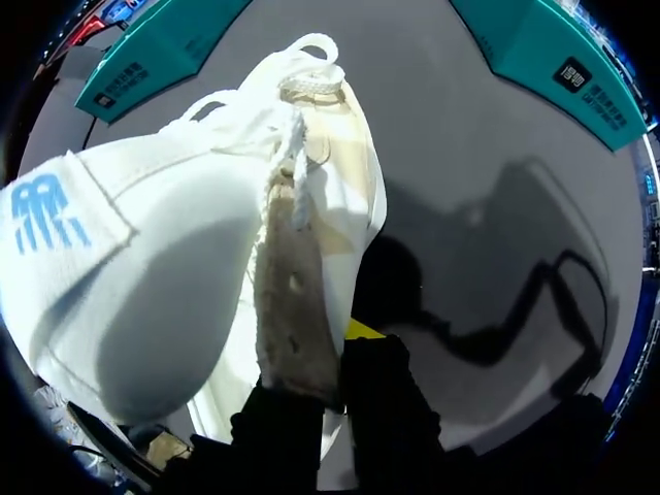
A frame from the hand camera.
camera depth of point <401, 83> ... 17 cm
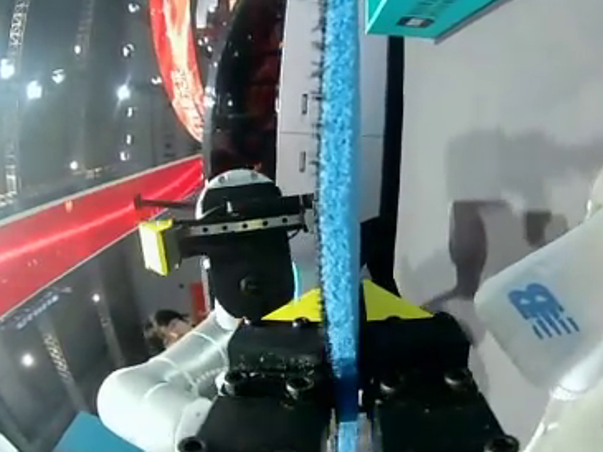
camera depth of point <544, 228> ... 29 cm
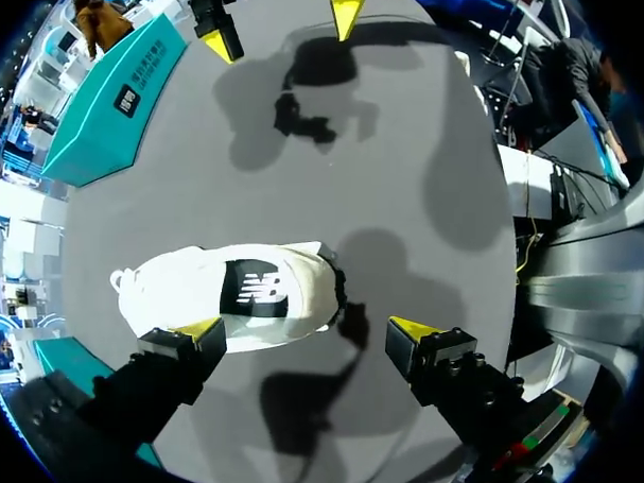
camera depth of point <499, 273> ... 22 cm
